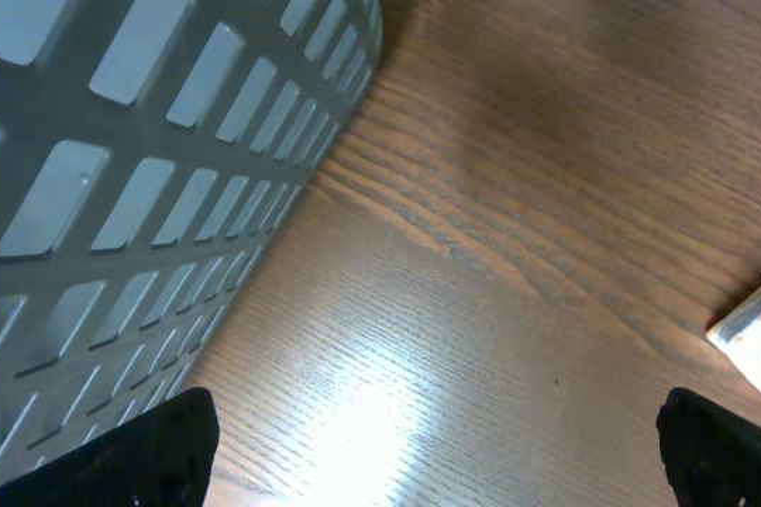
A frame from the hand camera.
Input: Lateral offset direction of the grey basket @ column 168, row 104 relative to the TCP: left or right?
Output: left
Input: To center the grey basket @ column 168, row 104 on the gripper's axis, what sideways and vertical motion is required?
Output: left by 2.4in and up by 2.3in
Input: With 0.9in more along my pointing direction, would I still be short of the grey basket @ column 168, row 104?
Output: yes
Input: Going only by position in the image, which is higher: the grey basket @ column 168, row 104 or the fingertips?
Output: the grey basket @ column 168, row 104
